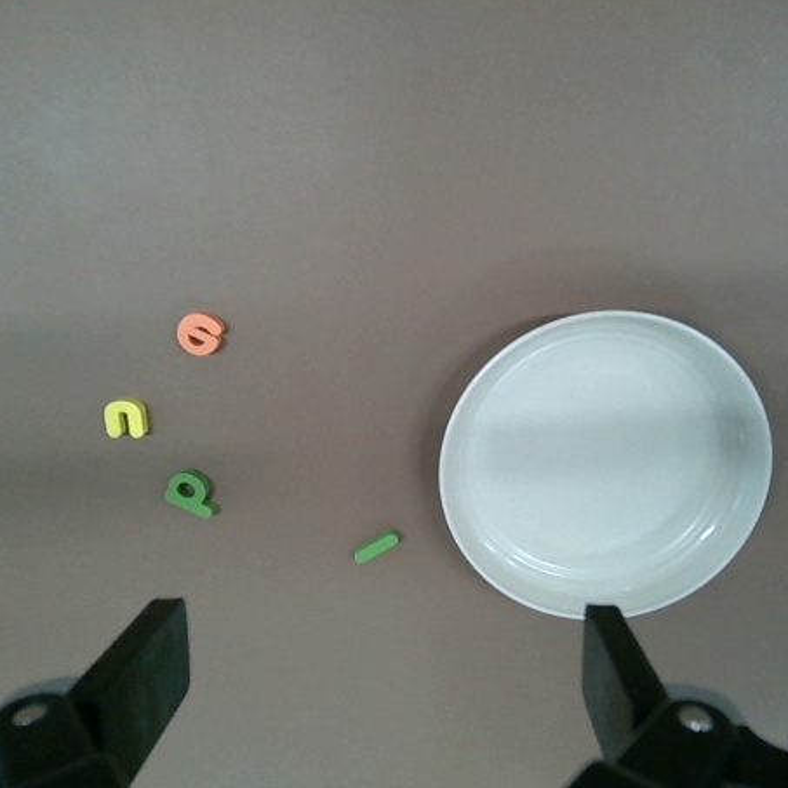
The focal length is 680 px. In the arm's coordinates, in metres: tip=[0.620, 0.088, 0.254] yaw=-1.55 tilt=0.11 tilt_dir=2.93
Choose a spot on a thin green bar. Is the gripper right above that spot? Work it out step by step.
Thin green bar: pixel (383, 543)
Spot straight below the gripper: (424, 378)
Offset right in the image ~ -0.027 m
Offset up in the image ~ -0.109 m
Image right, in the arm's axes = (cos(yaw), sin(yaw)) = (cos(-1.55), sin(-1.55)) = (0.021, -1.000)
Image up, in the arm's axes = (-sin(yaw), cos(yaw)) = (1.000, 0.021)
Move = offset right * image right + offset up * image up = -0.027 * (0.021, -1.000) + (-0.109) * (1.000, 0.021) = (-0.110, 0.025) m
Goal = tip + move = (0.620, 0.088) + (-0.110, 0.025) = (0.510, 0.113) m
Length of the move = sqrt((-0.110)**2 + 0.025**2) = 0.113 m
Lined up (within 0.02 m)? 0.113 >= 0.02, so no
